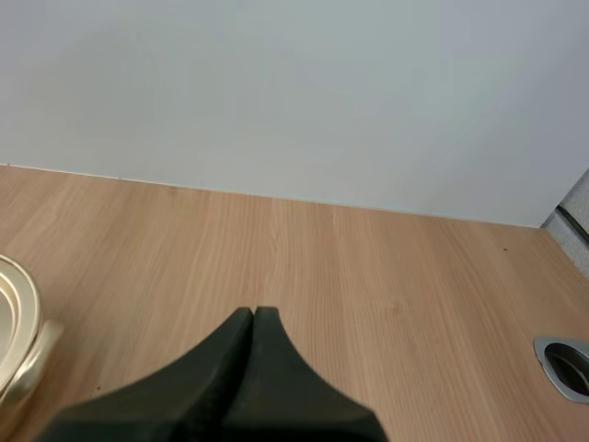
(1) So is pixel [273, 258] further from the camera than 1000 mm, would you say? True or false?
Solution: false
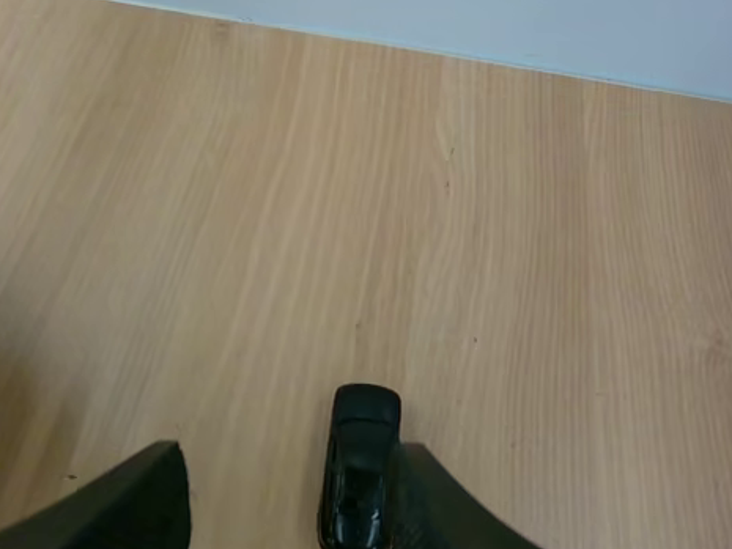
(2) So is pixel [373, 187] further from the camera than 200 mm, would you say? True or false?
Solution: true
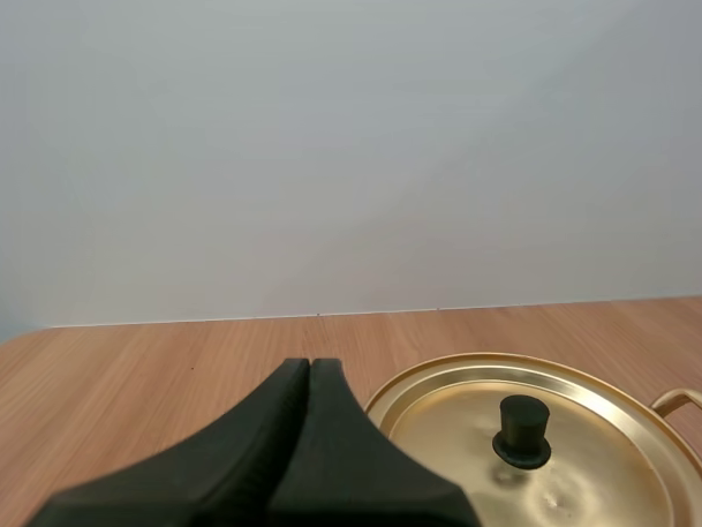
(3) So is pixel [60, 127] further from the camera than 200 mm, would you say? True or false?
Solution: true
